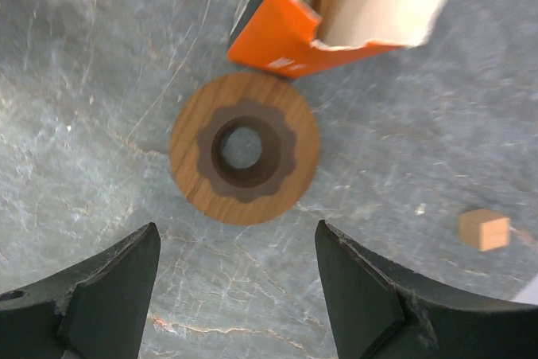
[request] Give your best guess for how wide the round wooden disc at (264, 89) is.
[reply] 9.8 centimeters
[request] Report the depth value at the round wooden disc at (264, 89).
[reply] 21.6 centimeters
